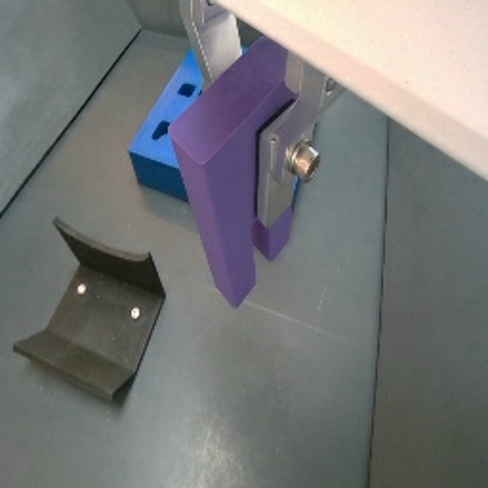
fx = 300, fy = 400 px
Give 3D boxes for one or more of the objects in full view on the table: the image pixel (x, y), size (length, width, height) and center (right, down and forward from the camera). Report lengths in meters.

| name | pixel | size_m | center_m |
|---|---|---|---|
| black plastic bracket | [98, 334] | [0.119, 0.104, 0.061] | [-0.166, 0.059, 0.321] |

